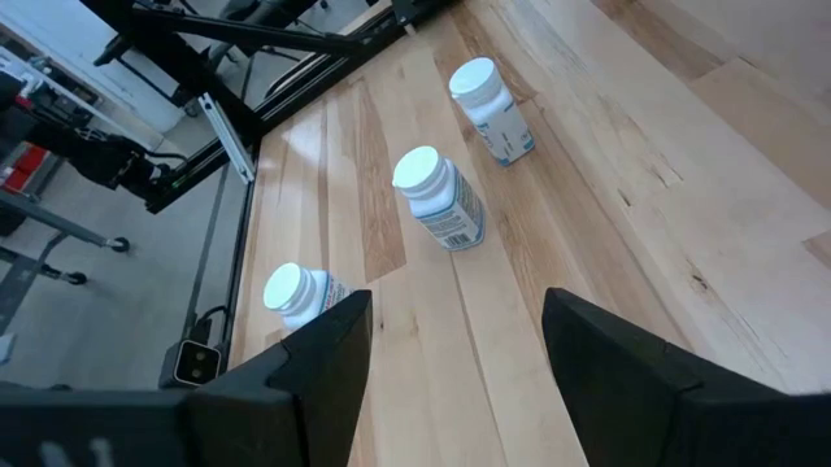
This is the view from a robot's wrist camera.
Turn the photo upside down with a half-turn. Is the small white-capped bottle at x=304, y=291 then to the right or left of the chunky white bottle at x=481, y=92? right
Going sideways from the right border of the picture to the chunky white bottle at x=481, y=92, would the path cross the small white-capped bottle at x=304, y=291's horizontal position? no
